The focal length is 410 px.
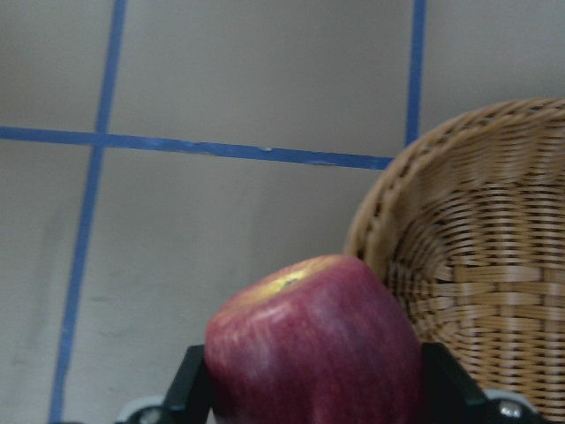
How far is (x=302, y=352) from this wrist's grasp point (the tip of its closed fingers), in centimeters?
3.9

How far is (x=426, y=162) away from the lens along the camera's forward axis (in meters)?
0.239

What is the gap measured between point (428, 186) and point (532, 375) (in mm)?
149

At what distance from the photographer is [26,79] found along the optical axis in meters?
0.318

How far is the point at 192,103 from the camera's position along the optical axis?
31.5 centimetres

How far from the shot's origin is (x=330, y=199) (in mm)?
306

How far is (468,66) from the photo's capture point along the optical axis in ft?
1.033

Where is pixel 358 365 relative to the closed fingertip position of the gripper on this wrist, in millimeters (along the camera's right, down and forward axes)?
(11, -11, -35)

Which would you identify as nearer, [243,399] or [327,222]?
[243,399]

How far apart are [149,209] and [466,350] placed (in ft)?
0.810

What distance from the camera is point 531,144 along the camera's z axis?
0.265m

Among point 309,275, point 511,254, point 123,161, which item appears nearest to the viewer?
point 309,275

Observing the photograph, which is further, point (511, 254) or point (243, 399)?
point (511, 254)

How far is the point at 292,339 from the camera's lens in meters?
0.126

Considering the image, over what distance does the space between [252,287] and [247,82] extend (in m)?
0.199

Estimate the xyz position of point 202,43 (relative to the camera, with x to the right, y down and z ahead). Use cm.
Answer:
(-6.4, -13.1, 31.9)

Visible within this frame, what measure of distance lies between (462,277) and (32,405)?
32.0 cm

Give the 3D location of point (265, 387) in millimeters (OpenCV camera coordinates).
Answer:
(-6, 54, 126)

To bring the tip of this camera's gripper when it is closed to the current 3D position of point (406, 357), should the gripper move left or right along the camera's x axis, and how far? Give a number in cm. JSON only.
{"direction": "right", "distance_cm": 2.8}

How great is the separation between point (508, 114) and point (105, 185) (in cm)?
27.9

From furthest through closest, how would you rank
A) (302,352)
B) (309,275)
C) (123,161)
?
(123,161)
(309,275)
(302,352)

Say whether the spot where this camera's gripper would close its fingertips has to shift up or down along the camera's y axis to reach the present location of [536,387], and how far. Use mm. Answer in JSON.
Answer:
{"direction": "down", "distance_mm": 62}

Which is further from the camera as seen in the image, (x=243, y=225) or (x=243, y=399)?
(x=243, y=225)

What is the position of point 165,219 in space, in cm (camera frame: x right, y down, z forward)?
(-8.9, 0.6, 30.6)

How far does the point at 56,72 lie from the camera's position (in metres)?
0.319

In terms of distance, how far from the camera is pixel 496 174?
11.31 inches

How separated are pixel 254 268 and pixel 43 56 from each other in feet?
0.769
